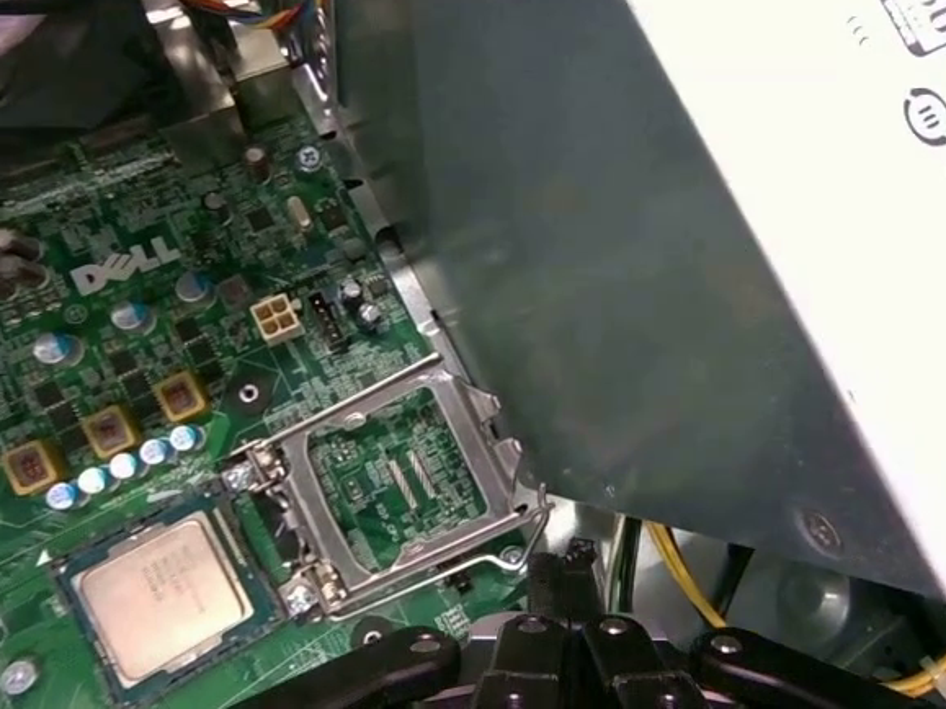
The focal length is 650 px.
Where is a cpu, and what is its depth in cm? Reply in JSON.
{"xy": [159, 595], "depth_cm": 15.9}
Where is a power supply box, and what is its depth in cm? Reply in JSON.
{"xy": [817, 169], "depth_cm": 6.3}
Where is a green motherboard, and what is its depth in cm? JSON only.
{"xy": [149, 334], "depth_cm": 17.4}
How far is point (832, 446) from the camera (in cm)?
6.4
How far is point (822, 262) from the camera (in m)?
0.062
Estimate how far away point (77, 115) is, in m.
0.127
